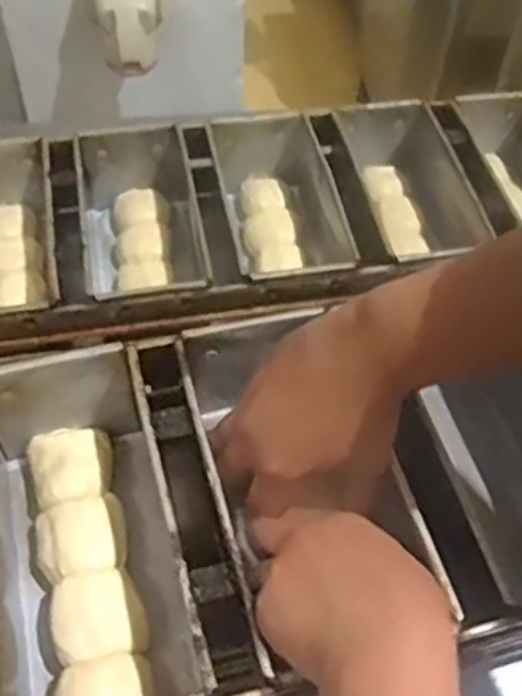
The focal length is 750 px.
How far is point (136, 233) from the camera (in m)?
0.71
